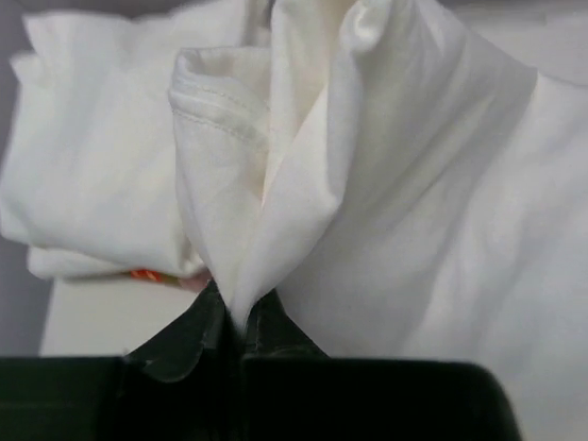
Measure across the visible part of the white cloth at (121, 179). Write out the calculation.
Physical span ≈ 19.8 cm
Opposite edges: (111, 271), (141, 19)
Span in the image = √((141 − 111)² + (271 − 19)²) = 254 px
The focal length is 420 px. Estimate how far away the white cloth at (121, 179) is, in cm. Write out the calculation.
Distance = focal length × physical span / span in the image = 420 × 19.8 / 254 = 32.7 cm
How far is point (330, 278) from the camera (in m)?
0.158
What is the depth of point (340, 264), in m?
0.159
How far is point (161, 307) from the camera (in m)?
0.368
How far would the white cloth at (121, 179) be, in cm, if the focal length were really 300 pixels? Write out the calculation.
Distance = focal length × physical span / span in the image = 300 × 19.8 / 254 = 23.4 cm
